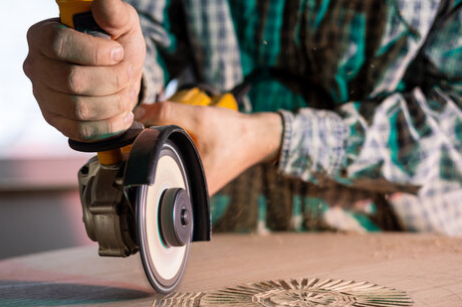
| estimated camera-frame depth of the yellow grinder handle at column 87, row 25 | 58.3 cm. |
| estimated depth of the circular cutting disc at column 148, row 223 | 60.1 cm. |
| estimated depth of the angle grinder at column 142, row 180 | 56.7 cm. |
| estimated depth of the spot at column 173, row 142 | 65.0 cm. |
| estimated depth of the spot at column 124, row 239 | 60.3 cm. |
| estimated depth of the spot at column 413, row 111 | 89.6 cm. |
